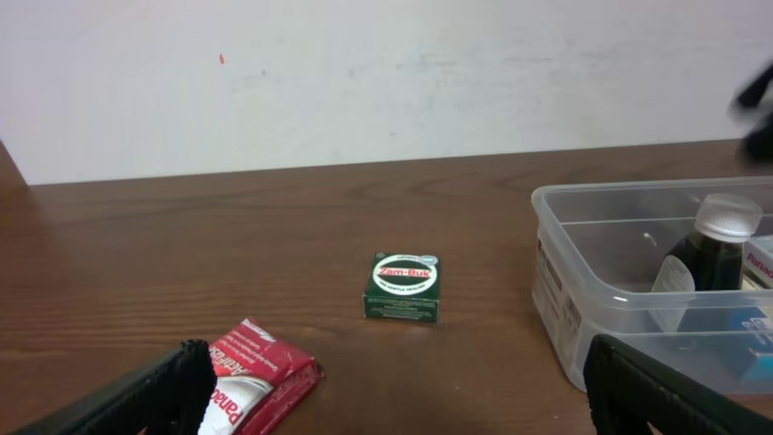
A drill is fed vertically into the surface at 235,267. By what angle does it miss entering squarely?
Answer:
0 deg.
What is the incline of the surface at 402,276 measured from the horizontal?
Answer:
4 deg.
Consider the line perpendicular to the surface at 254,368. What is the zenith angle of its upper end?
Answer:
2 deg.
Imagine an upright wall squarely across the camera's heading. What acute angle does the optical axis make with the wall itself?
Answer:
59 deg.
